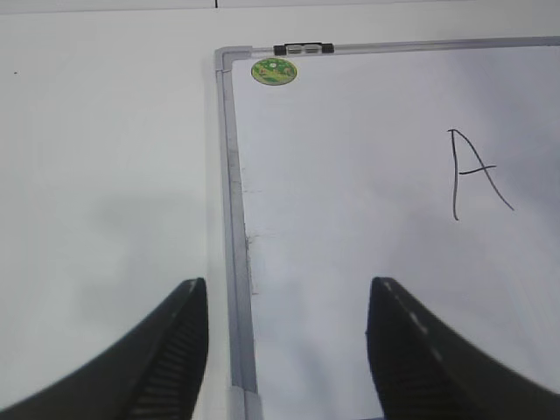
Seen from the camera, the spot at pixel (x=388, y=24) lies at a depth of 607 mm.
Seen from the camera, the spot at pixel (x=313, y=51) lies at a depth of 557 mm.
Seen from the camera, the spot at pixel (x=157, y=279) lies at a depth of 341 mm.
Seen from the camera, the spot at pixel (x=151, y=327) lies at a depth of 89 mm.
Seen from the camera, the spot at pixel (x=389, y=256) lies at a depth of 361 mm.
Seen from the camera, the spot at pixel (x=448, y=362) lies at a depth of 77 mm.
